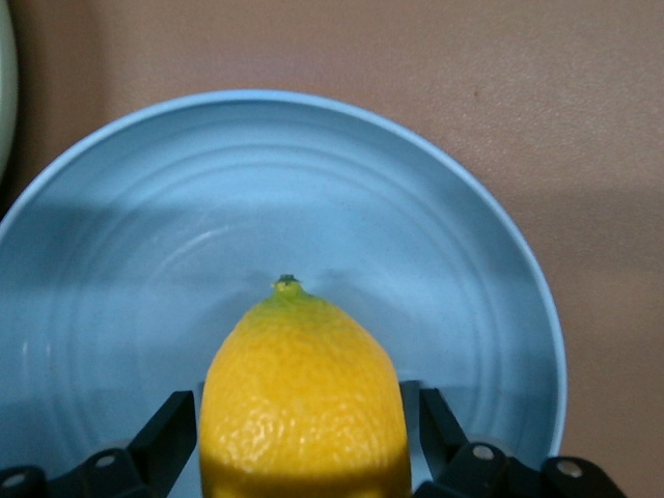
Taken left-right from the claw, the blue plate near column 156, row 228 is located 50 mm to the left.
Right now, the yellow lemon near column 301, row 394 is 71 mm from the gripper tips.
